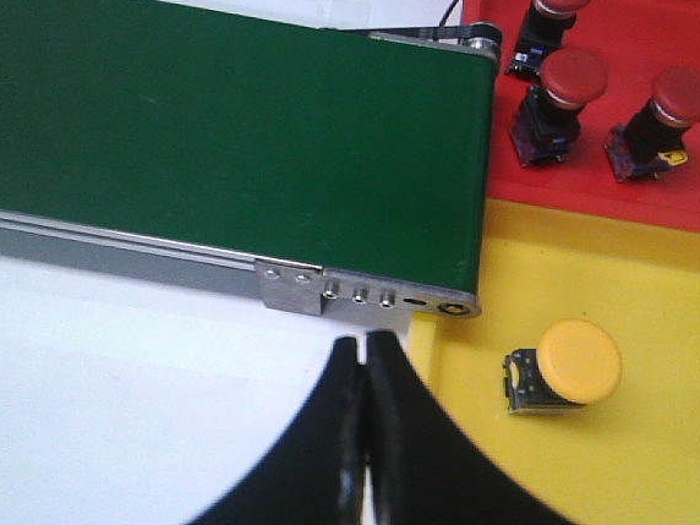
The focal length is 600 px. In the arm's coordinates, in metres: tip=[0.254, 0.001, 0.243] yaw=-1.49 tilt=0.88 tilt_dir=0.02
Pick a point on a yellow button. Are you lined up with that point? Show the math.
Yellow button: pixel (579, 360)
Spot straight below the gripper: (343, 498)
Gap right in the image ≈ 0.103 m
Gap up in the image ≈ 0.048 m
Image right, in the arm's axes = (cos(yaw), sin(yaw)) = (cos(-1.49), sin(-1.49)) = (0.081, -0.997)
Image up, in the arm's axes = (-sin(yaw), cos(yaw)) = (0.997, 0.081)
Move = gap right · image right + gap up · image up = 0.103 · (0.081, -0.997) + 0.048 · (0.997, 0.081) = (0.056, -0.099) m
New position = tip + move = (0.254, 0.001) + (0.056, -0.099) = (0.310, -0.098) m
Distance to move = √(0.056² + (-0.099)²) = 0.114 m
Lined up (within 0.02 m)? 0.114 ≥ 0.02, so no
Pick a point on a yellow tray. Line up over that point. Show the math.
Yellow tray: pixel (661, 454)
Spot straight below the gripper: (343, 498)
Gap right in the image ≈ 0.170 m
Gap up in the image ≈ 0.019 m
Image right, in the arm's axes = (cos(yaw), sin(yaw)) = (cos(-1.49), sin(-1.49)) = (0.081, -0.997)
Image up, in the arm's axes = (-sin(yaw), cos(yaw)) = (0.997, 0.081)
Move = gap right · image right + gap up · image up = 0.170 · (0.081, -0.997) + 0.019 · (0.997, 0.081) = (0.033, -0.168) m
New position = tip + move = (0.254, 0.001) + (0.033, -0.168) = (0.287, -0.167) m
Distance to move = √(0.033² + (-0.168)²) = 0.171 m
Lined up to begin with (within 0.02 m)? 0.171 ≥ 0.02, so no
